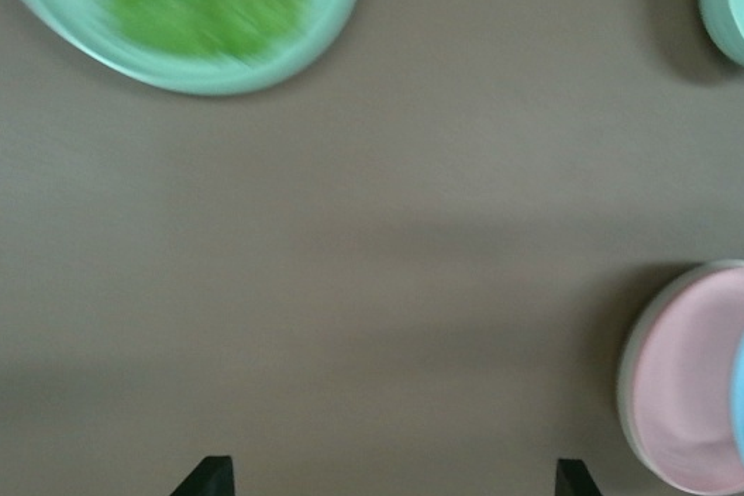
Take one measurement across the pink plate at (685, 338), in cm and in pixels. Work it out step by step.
Actual span ≈ 18.6 cm
Edges: (675, 487), (715, 262)
Apparent span = √((715 − 675)² + (487 − 262)²) = 229 px
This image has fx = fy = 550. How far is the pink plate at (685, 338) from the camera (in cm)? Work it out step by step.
Distance = focal length × actual span / apparent span = 550 × 18.6 / 229 = 44.7 cm
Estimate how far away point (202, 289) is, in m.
0.359
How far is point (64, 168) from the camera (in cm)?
32.8
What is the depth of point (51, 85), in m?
0.320
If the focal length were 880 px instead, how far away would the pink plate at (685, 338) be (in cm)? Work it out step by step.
Distance = focal length × actual span / apparent span = 880 × 18.6 / 229 = 71.5 cm
